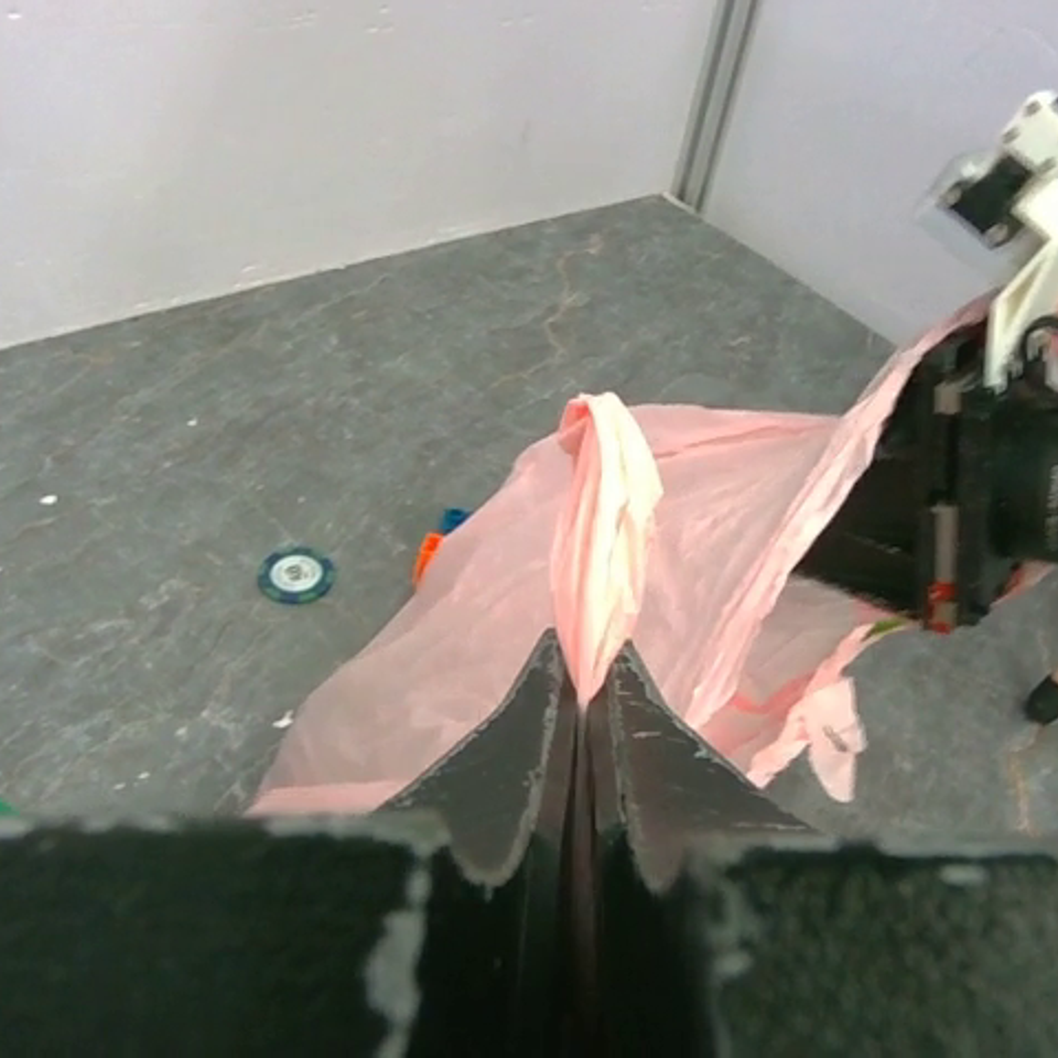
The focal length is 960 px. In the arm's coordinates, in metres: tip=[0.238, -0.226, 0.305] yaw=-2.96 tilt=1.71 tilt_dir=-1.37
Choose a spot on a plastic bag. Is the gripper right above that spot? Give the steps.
Plastic bag: at (651, 519)
Where the gripper would land: (586, 650)
Gap right in the picture ~ 0.004 m
Gap up in the picture ~ 0.002 m
Picture right, in the arm's axes = (cos(yaw), sin(yaw)) = (cos(-2.96), sin(-2.96)) = (-0.984, -0.181)
Picture up, in the arm's axes = (-sin(yaw), cos(yaw)) = (0.181, -0.984)
Move = gap right * picture right + gap up * picture up = 0.004 * (-0.984, -0.181) + 0.002 * (0.181, -0.984) = (-0.004, -0.003) m
Goal = tip + move = (0.238, -0.226) + (-0.004, -0.003) = (0.234, -0.229) m
Distance to move = sqrt((-0.004)**2 + (-0.003)**2) = 0.005 m
Lined up (within 0.02 m)? 0.005 < 0.02, so yes
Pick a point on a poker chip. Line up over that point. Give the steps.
Poker chip: at (294, 571)
Where the gripper would land: (586, 650)
Gap right in the picture ~ -0.120 m
Gap up in the picture ~ 0.276 m
Picture right, in the arm's axes = (cos(yaw), sin(yaw)) = (cos(-2.96), sin(-2.96)) = (-0.984, -0.181)
Picture up, in the arm's axes = (-sin(yaw), cos(yaw)) = (0.181, -0.984)
Move = gap right * picture right + gap up * picture up = -0.120 * (-0.984, -0.181) + 0.276 * (0.181, -0.984) = (0.168, -0.250) m
Goal = tip + move = (0.238, -0.226) + (0.168, -0.250) = (0.406, -0.476) m
Distance to move = sqrt(0.168**2 + (-0.250)**2) = 0.301 m
Lined up before the move (within 0.02 m)? 0.301 >= 0.02, so no
